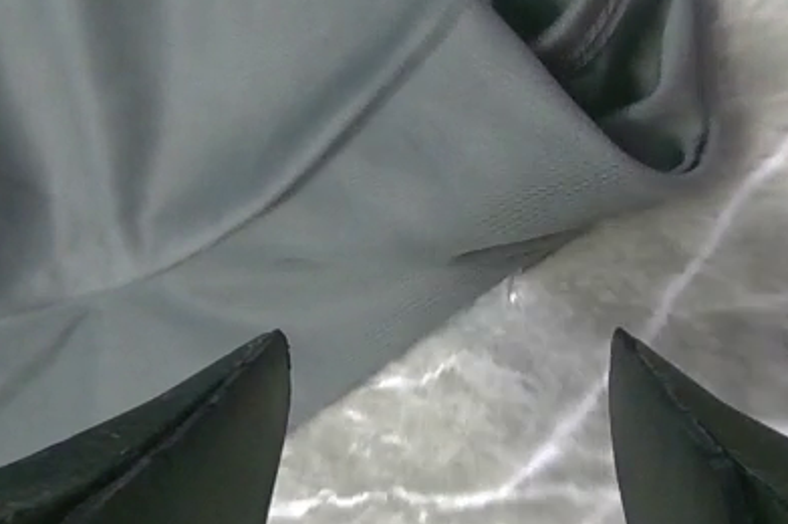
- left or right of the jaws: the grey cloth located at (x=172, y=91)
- Left.
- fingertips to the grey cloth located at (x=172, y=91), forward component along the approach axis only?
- Approx. 7 centimetres.
